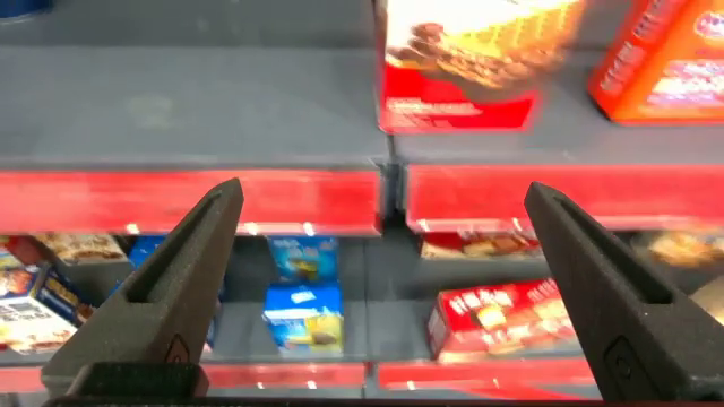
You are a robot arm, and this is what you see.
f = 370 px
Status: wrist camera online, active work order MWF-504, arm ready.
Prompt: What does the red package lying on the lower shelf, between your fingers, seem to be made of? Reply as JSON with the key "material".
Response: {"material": "cardboard"}

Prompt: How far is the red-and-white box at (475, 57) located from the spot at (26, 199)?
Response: 28.5 centimeters

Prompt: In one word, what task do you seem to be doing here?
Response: Picking

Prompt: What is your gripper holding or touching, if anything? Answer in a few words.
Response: Nothing, it's empty

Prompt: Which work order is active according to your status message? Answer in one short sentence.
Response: The active work order is MWF-504.

